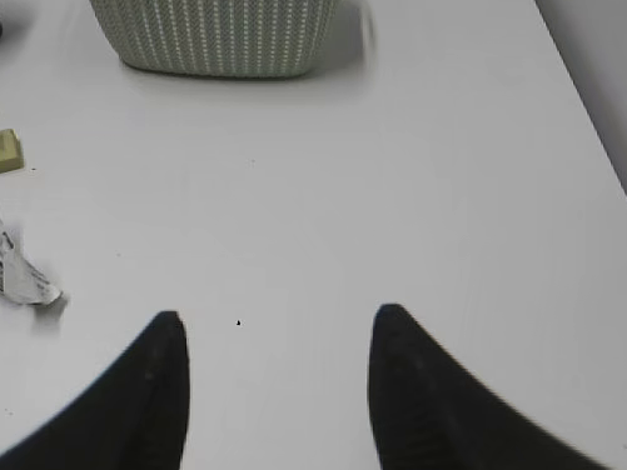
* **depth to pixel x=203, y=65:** 49.0 cm
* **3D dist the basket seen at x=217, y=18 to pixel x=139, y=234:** 17.1 cm
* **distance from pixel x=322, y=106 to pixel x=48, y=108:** 21.6 cm
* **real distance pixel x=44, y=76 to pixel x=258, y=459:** 35.7 cm
